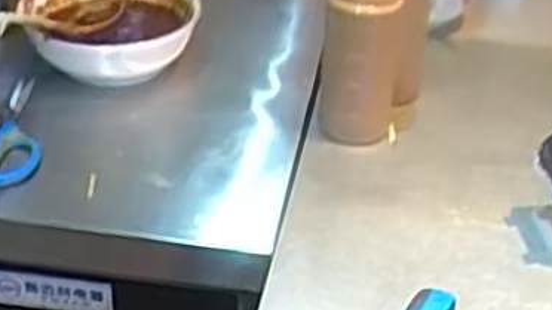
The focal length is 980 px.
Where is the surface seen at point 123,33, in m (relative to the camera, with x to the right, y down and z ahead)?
(-0.155, -0.124, 1.001)

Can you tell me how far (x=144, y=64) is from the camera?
94.0 centimetres

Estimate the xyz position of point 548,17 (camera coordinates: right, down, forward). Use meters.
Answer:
(0.346, -0.175, 1.244)

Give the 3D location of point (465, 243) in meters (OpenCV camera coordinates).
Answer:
(0.154, 0.073, 0.793)

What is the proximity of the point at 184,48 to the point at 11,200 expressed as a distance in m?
0.268

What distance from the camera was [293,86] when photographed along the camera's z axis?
101.8 cm

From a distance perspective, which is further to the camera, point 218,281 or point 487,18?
point 487,18

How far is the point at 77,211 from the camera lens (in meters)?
0.784

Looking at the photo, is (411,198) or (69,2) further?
(69,2)

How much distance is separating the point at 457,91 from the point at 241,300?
0.373 metres

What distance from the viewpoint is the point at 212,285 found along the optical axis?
2.607 ft

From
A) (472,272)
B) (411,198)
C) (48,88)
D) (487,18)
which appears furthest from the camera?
(487,18)

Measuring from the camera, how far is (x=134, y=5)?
1.033m

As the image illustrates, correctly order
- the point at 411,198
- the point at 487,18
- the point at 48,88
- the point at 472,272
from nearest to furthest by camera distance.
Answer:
the point at 472,272 < the point at 411,198 < the point at 48,88 < the point at 487,18

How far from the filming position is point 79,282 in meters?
0.815

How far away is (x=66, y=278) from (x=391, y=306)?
0.274m

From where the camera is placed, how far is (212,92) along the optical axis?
1002 mm

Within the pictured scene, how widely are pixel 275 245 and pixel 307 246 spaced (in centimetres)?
2.6

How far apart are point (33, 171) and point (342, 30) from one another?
0.289 m

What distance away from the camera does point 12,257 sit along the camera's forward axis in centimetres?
80.4

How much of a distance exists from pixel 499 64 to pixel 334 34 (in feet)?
1.070

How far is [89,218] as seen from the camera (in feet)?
2.493
